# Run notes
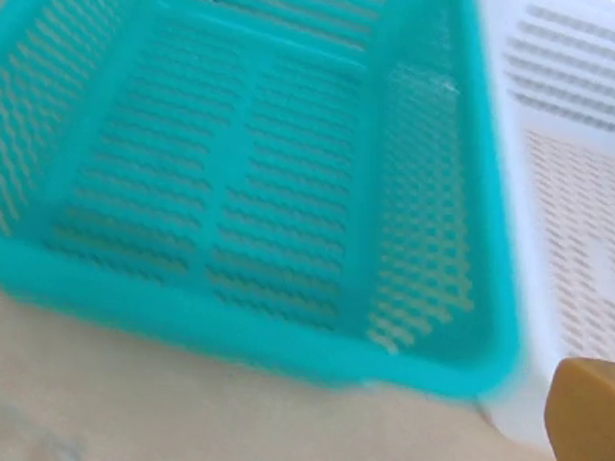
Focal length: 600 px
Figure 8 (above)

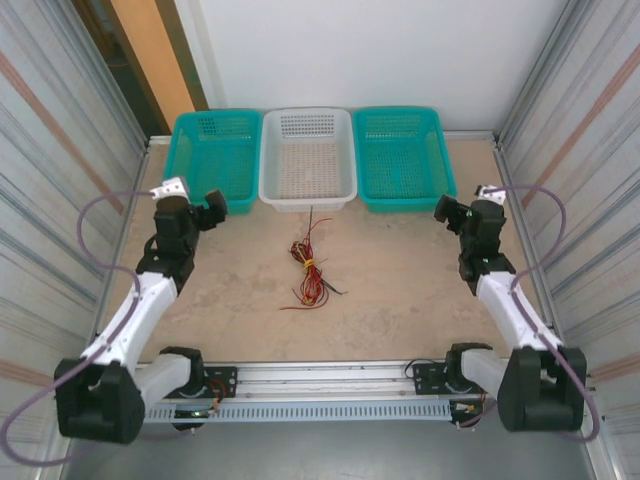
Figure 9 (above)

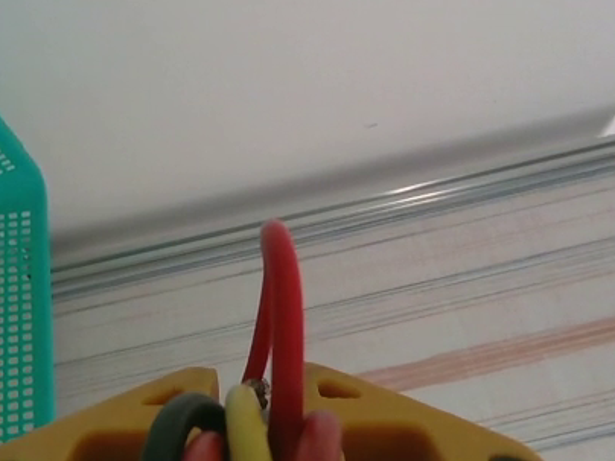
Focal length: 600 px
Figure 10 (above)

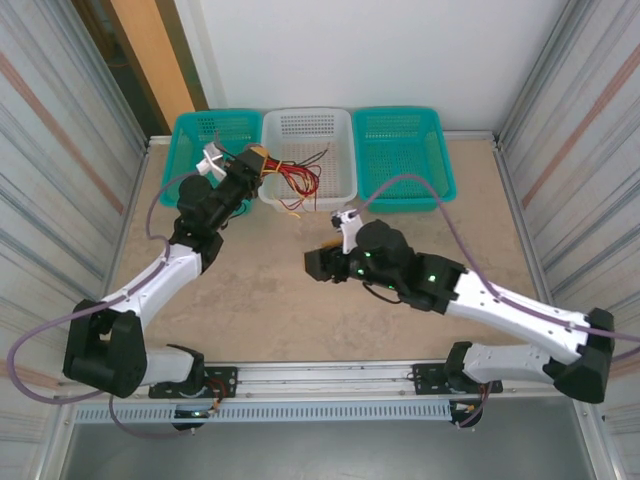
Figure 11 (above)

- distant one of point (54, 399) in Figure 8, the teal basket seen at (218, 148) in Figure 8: teal basket seen at (218, 148) in Figure 8
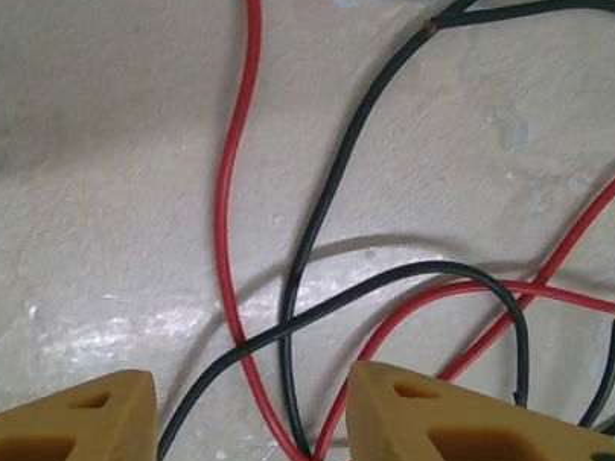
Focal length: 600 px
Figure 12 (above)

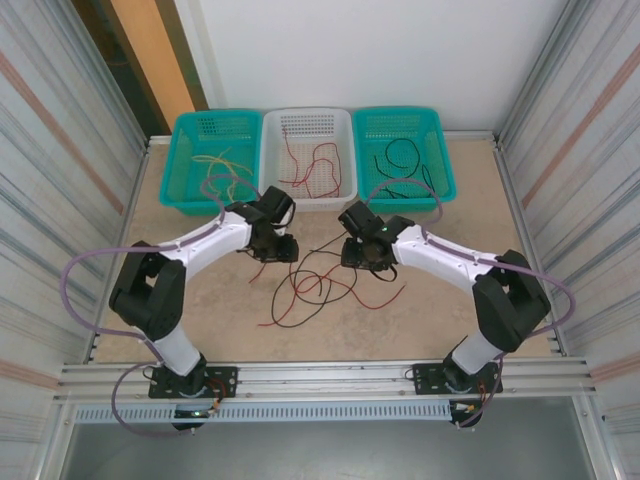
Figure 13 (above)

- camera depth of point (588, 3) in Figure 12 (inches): 6.1
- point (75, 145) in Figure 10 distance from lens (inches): 28.0
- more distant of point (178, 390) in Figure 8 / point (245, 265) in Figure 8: point (245, 265) in Figure 8
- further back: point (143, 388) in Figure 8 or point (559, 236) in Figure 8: point (559, 236) in Figure 8
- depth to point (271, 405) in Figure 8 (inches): 12.3
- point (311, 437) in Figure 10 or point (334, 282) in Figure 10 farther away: point (334, 282) in Figure 10
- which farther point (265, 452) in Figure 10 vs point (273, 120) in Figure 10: point (273, 120) in Figure 10
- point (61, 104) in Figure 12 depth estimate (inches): 4.9
